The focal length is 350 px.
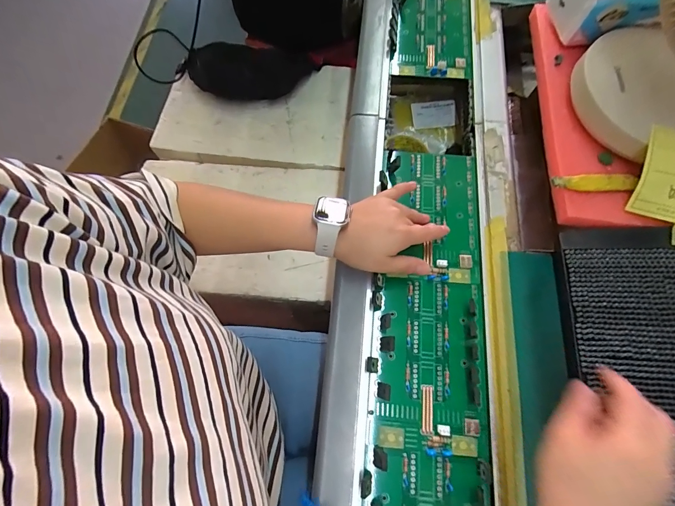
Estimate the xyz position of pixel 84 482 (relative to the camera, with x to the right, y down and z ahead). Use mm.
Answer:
(-127, 115, 174)

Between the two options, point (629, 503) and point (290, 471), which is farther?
point (290, 471)

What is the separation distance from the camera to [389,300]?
0.402m

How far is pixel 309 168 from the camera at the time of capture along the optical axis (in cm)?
73.6

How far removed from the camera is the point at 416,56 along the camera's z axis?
539mm

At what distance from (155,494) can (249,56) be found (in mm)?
823

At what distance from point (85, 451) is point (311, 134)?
687 mm

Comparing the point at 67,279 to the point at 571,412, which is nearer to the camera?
the point at 67,279

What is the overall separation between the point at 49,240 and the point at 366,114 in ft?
1.293

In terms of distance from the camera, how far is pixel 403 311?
40.0 centimetres

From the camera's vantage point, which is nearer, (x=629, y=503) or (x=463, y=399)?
(x=629, y=503)

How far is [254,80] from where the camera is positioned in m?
0.841

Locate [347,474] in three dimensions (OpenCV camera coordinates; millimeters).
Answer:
(10, 215, 336)

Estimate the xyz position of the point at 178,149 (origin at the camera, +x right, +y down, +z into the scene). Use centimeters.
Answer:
(-34.7, -22.6, 75.7)

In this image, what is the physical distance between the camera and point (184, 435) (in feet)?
0.734

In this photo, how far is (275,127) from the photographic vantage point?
0.774 metres

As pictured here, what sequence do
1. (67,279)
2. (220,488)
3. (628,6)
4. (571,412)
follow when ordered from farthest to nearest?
(628,6) > (571,412) > (220,488) > (67,279)

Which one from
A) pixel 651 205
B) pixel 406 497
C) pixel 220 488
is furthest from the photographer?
pixel 651 205

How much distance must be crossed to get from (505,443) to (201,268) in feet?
1.853

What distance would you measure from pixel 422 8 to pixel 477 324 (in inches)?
20.49

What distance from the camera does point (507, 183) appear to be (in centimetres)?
44.3

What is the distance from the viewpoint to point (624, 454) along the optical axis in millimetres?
230

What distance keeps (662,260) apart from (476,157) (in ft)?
0.755
